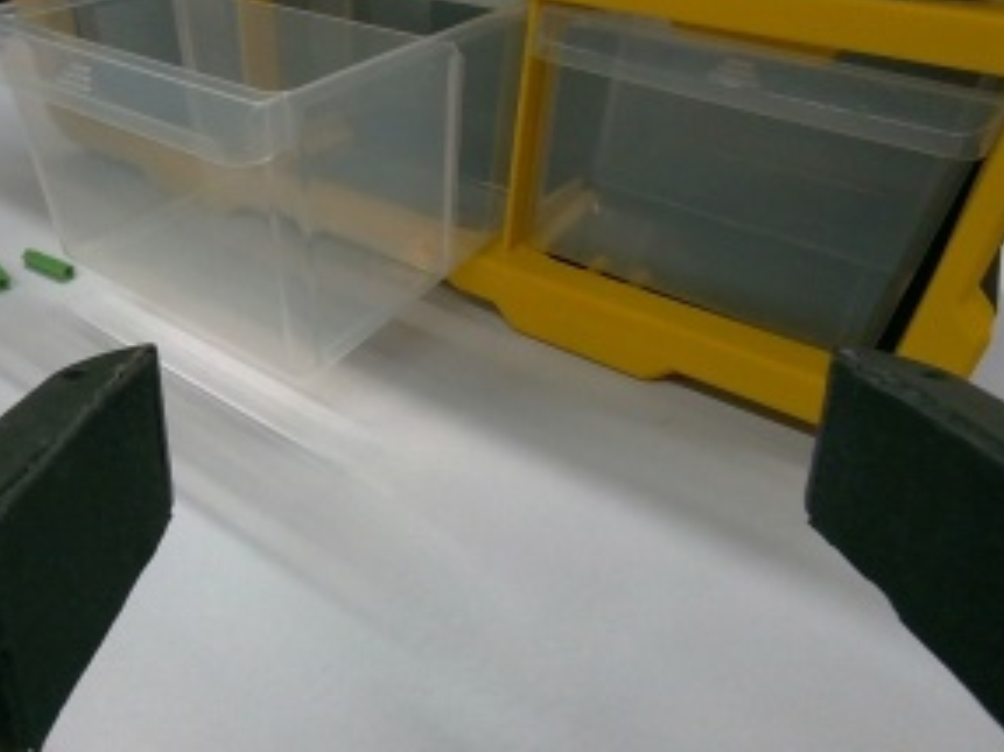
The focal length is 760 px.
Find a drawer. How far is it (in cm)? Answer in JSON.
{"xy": [243, 138], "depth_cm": 15.5}
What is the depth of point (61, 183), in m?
0.230
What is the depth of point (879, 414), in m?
0.085
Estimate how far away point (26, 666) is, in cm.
6.5
